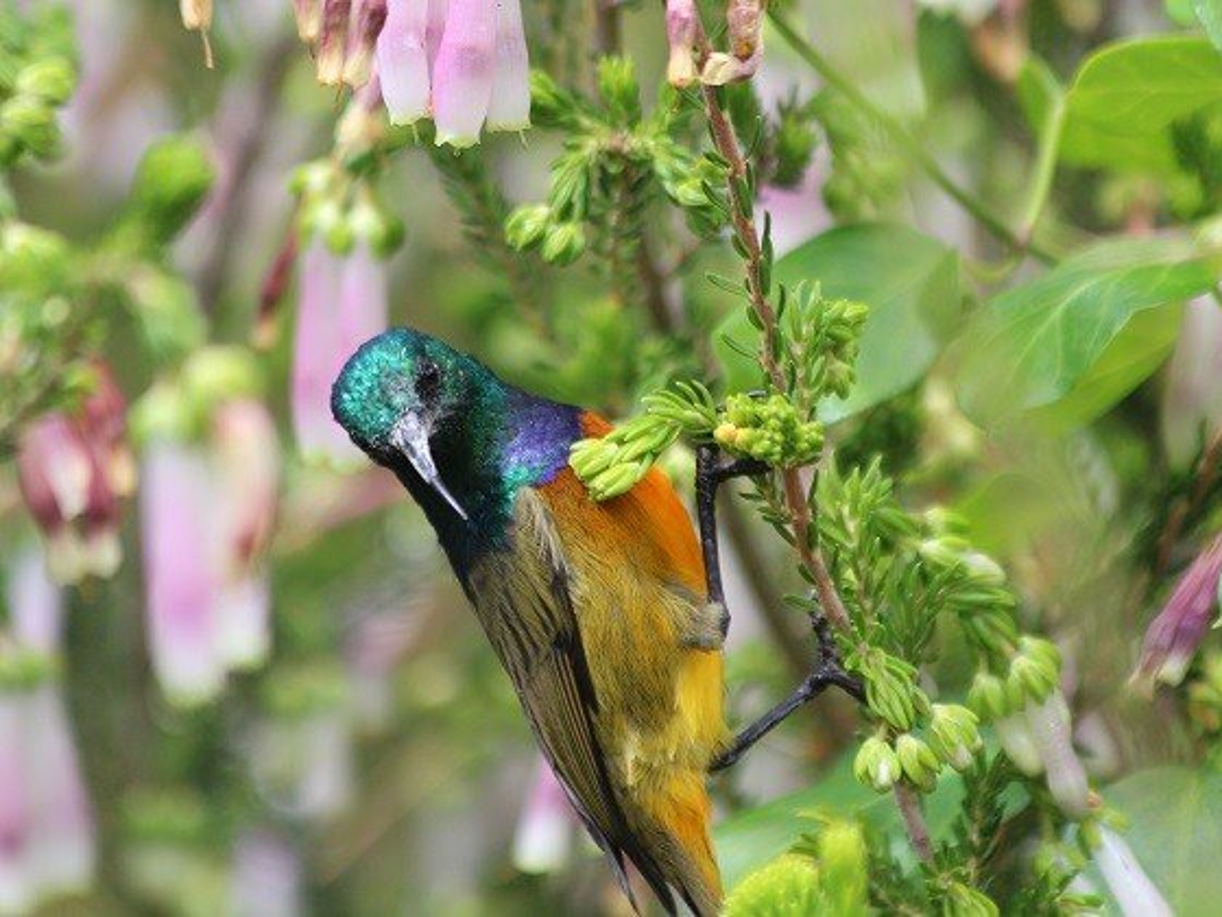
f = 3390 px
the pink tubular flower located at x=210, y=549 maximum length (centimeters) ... 4
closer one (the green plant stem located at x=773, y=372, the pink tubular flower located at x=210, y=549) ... green plant stem
